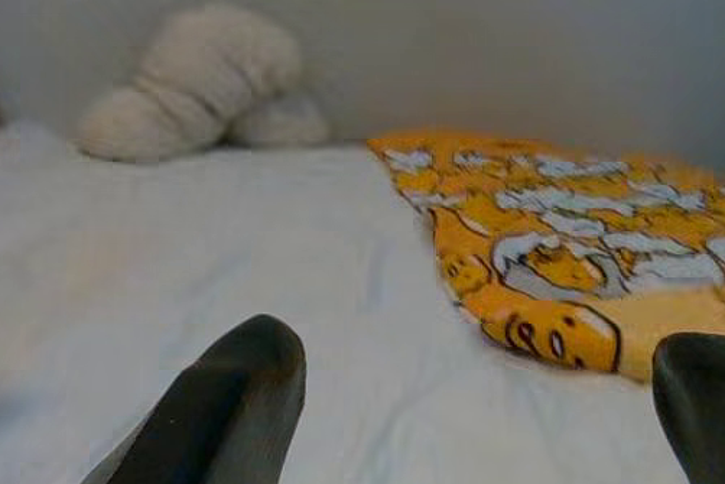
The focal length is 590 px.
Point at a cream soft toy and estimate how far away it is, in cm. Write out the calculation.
Pixel: (220, 72)
Edges: (189, 12), (204, 148)
Apparent size = √((204 − 189)² + (148 − 12)²) = 137 px
Real size ≈ 24.0 cm
Distance from the camera = focal length × real size / apparent size = 590 × 24.0 / 137 = 103.4 cm
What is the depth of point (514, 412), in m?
0.441
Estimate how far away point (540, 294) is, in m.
0.614
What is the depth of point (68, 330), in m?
0.502
